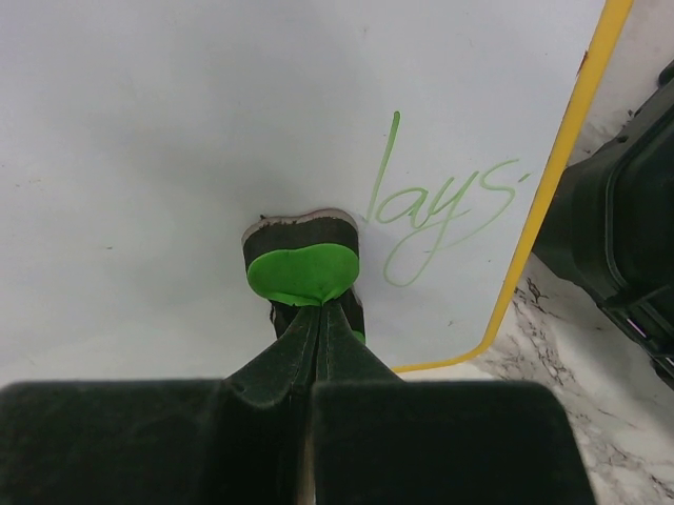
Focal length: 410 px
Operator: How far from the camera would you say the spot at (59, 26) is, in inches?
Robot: 3.4 in
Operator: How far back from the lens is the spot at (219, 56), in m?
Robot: 0.096 m
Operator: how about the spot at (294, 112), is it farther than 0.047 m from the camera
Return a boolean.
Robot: True
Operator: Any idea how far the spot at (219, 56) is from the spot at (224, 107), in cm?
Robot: 1.3 cm
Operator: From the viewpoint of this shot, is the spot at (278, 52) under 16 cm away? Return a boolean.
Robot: True
